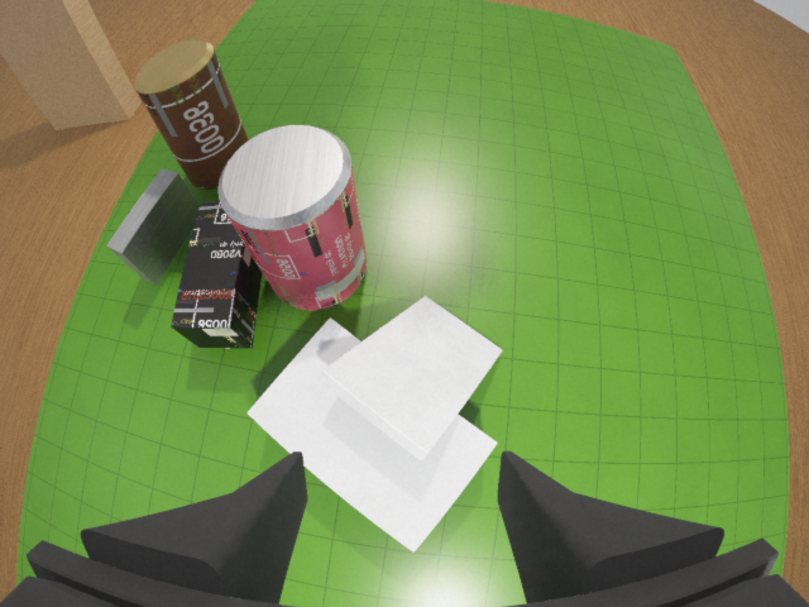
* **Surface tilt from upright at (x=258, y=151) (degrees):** 90 degrees
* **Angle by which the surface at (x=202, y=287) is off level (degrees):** 0 degrees
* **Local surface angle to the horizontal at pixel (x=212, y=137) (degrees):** 90 degrees
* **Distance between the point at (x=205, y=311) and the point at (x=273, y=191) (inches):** 3.8 in
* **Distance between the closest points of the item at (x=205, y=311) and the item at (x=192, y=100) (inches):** 1.9 in
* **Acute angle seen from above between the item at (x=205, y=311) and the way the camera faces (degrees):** 0 degrees
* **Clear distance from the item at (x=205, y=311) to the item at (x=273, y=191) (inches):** 0.2 in
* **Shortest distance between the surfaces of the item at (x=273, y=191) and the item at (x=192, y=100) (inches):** 3.3 in
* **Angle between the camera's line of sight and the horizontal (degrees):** 66 degrees
